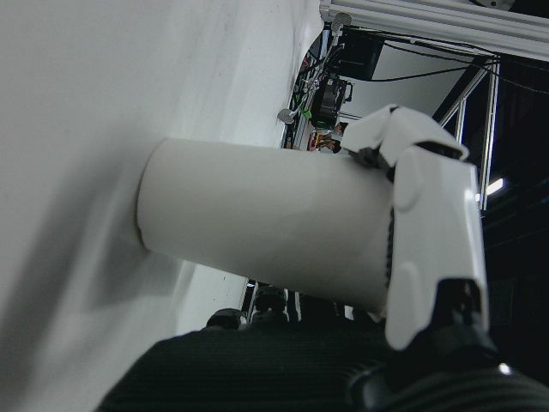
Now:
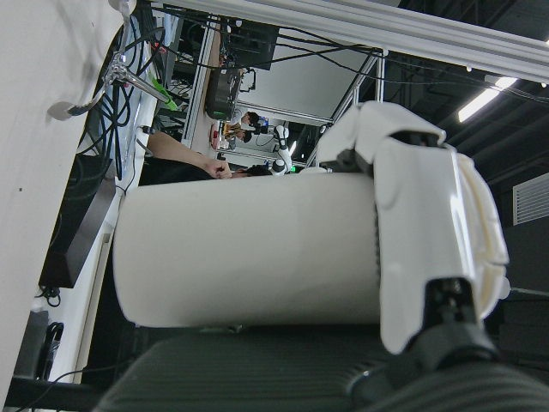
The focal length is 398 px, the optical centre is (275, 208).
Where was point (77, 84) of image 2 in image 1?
[288, 94]
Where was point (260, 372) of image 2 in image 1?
on the gripper
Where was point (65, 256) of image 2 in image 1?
hidden
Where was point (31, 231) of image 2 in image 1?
hidden
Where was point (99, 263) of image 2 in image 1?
hidden
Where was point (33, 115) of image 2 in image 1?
[273, 118]
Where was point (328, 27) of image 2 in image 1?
[499, 42]
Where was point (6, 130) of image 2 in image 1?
[265, 130]
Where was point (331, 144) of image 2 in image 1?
moved
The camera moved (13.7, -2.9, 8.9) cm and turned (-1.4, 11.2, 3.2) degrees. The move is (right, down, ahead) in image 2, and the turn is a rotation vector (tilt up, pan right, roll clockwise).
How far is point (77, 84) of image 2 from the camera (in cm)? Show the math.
In image 1: (288, 94)
Lens distortion: small
Corrected for the turn = (288, 94) rotated by (1.4, -11.2, -3.2) degrees = (203, 83)
Parallax in x = 203 - 77 = 126 px
Pixels from centre = 203 - 275 = -72 px
Depth = (focal length · move right - pixels from centre · move ahead) / parallax = (398 · 13.7 - (-72) · 8.9) / 126 = (5452.6 - (-640.8)) / 126 = 6093.4 / 126 = 48.4 cm
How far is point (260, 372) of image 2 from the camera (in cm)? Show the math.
In image 1: it moves with the camera, so can't triangulate
Depth by eye ≈ 9.2 cm
